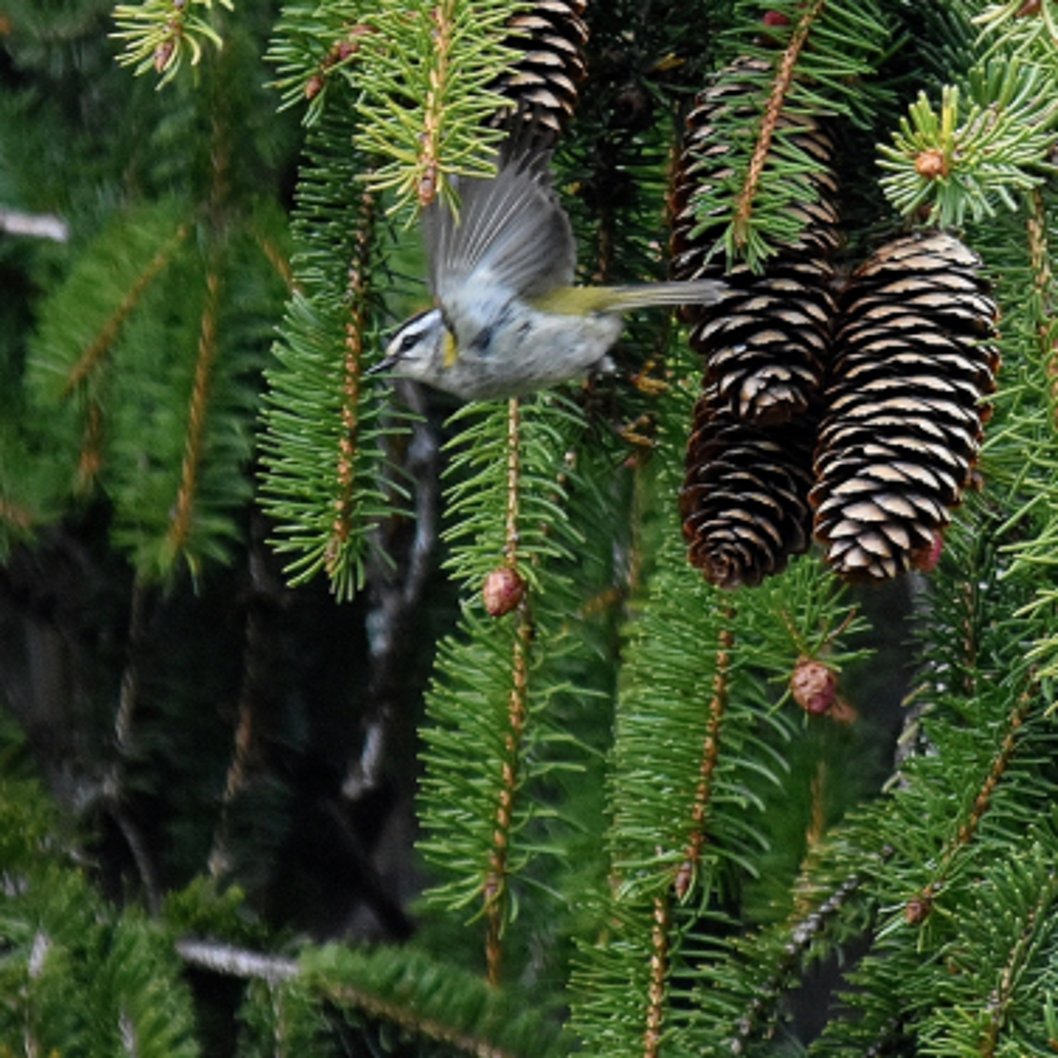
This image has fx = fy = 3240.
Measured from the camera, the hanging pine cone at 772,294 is 0.82 metres away.
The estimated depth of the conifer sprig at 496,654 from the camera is 0.95 metres.
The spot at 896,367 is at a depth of 0.80 metres.
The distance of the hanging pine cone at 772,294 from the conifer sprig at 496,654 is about 0.18 metres.
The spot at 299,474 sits 0.90 metres from the camera.
